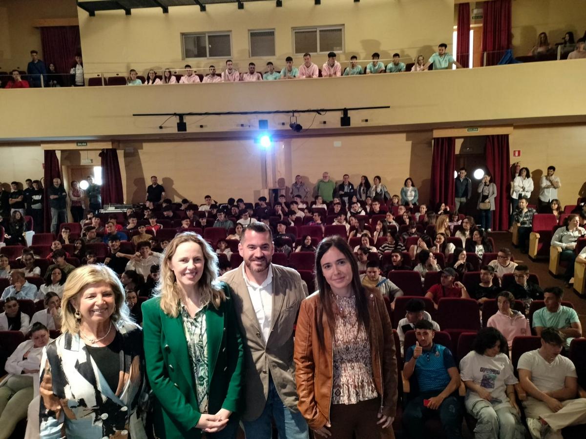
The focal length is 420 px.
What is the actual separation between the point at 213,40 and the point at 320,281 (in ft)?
34.3

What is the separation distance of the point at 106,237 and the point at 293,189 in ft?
15.7

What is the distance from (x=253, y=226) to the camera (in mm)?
2002

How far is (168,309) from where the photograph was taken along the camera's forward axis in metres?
1.81

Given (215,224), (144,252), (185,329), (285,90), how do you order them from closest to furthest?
1. (185,329)
2. (144,252)
3. (215,224)
4. (285,90)

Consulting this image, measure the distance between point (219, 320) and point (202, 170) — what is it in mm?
9745

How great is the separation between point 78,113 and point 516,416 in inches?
403

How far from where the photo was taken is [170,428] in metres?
1.83

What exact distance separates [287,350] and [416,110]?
27.1 ft

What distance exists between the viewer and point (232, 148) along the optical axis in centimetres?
1112

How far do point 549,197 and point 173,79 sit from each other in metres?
8.97

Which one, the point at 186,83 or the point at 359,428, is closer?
the point at 359,428

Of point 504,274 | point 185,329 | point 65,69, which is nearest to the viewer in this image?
point 185,329

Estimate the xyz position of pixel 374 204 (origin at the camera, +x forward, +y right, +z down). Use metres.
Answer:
(8.55, 1.65, -0.30)

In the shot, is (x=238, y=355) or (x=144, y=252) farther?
(x=144, y=252)

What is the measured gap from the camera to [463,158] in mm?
10664

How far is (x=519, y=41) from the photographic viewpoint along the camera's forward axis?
1098 centimetres

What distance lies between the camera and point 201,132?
10180 millimetres

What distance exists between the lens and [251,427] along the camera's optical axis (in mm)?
2029

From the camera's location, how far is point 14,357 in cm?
341

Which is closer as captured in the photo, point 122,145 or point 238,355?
point 238,355

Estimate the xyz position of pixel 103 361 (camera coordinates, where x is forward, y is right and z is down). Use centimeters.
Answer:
(170, -76, 57)

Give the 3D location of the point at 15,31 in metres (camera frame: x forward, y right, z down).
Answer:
(12.07, -7.89, -5.33)
